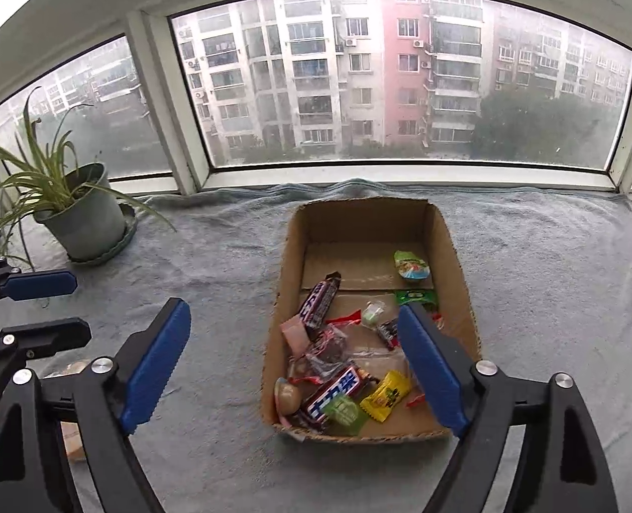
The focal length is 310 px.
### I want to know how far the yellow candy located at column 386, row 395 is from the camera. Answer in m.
roughly 0.247m

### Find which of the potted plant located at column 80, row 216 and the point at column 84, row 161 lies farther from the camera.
the point at column 84, row 161

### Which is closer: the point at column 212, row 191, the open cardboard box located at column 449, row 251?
the open cardboard box located at column 449, row 251

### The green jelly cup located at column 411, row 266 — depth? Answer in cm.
roughly 32.8cm

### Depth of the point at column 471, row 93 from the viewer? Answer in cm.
roughly 37.8cm

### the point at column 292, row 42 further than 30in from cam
no

